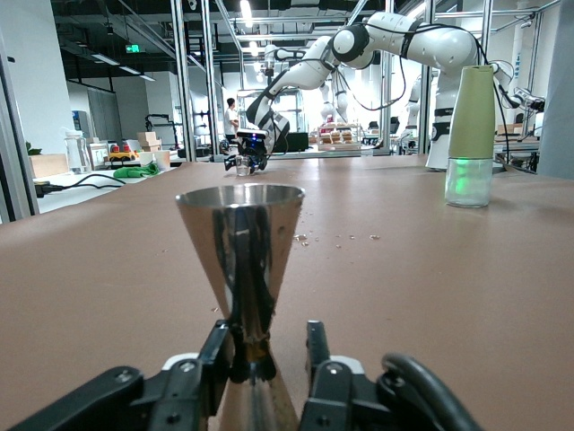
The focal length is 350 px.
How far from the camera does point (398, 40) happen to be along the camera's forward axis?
1.042m

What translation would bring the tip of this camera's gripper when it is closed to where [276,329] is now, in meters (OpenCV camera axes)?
(0.001, 0.017, 0.088)

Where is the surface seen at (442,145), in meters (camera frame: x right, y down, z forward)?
(0.467, -0.227, 1.056)

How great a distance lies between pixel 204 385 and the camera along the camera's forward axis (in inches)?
4.67

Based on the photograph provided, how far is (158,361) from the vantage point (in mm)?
221

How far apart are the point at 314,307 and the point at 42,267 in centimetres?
32.5

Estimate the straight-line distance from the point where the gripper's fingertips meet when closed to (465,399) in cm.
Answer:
10.8

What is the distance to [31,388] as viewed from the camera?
0.660ft

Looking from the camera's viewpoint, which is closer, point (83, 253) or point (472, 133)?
point (83, 253)

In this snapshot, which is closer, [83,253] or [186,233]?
[83,253]

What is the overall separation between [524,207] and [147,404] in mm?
648

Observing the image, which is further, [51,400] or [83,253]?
[83,253]

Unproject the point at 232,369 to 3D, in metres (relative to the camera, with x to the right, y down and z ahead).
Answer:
(-0.023, 0.060, 0.140)

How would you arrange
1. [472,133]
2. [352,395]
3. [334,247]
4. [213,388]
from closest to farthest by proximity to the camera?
[352,395], [213,388], [334,247], [472,133]

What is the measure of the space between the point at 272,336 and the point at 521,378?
0.151 m

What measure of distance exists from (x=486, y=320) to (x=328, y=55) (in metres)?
1.116

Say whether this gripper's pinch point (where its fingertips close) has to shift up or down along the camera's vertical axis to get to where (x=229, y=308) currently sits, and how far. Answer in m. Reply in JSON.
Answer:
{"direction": "up", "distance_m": 0.030}

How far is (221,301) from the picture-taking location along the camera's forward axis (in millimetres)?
125

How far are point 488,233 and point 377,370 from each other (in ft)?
1.083

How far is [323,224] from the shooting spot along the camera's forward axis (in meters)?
0.531

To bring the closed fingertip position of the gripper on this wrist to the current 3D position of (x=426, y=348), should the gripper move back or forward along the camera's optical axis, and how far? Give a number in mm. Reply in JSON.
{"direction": "forward", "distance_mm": 59}

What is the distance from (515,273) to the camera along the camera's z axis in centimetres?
32.7

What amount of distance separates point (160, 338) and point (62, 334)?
0.253ft

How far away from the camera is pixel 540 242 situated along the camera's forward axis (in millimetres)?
407

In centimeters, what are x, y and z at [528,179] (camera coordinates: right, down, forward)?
(59.0, -9.9, 85.0)

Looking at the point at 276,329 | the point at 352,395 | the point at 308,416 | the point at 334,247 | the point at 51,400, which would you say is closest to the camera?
the point at 308,416

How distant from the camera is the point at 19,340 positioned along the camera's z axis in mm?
250
